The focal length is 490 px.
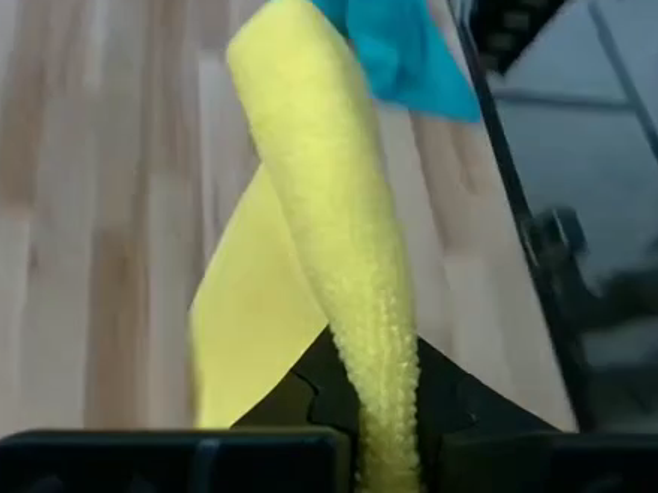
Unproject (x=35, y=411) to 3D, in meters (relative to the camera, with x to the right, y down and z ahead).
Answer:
(-0.200, 0.112, 0.325)

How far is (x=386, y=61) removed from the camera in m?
0.525

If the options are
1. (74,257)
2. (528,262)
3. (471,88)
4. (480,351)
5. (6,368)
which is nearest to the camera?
(6,368)

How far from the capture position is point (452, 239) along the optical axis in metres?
0.478

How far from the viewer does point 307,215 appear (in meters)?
0.103

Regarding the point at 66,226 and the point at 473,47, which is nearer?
the point at 66,226

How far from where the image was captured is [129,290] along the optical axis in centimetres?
37.4

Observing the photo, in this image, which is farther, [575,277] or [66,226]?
[575,277]

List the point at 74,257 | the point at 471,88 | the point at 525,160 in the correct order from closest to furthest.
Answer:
the point at 74,257 → the point at 471,88 → the point at 525,160

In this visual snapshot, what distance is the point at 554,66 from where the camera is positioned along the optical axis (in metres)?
2.166

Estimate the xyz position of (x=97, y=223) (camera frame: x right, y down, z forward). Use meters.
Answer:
(-0.186, -0.019, 0.389)

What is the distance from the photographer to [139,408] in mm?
343

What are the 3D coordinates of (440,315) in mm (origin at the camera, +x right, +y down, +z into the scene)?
(101, 63, 439)

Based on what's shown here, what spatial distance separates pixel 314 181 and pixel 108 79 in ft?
1.378

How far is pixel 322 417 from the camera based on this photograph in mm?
61

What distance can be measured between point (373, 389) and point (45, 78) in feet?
1.551

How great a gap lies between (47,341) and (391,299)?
33.6 cm

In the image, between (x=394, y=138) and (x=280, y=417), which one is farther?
(x=394, y=138)

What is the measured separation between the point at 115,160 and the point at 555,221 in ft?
1.321

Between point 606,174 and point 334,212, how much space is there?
2.182 m

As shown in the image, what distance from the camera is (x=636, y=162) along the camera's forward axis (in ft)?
6.666

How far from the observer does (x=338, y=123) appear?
10.9 centimetres

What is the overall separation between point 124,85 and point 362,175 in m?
0.418
